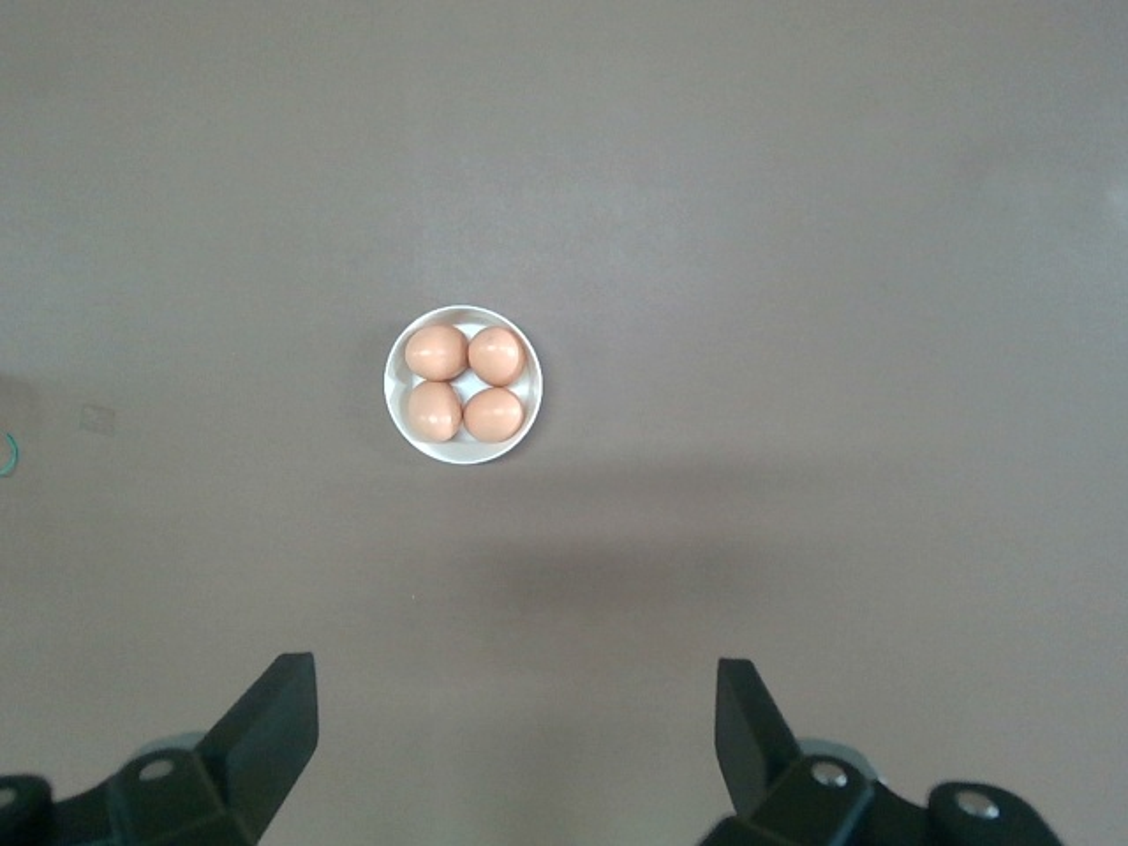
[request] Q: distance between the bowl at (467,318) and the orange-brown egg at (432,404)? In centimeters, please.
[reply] approximately 7.4 cm
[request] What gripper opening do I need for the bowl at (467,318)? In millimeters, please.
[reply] approximately 120 mm
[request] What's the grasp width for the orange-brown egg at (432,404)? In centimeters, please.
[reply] approximately 4.0 cm
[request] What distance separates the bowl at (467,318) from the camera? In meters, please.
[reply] approximately 0.532 m
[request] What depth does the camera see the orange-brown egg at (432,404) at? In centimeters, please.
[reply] approximately 51.6 cm
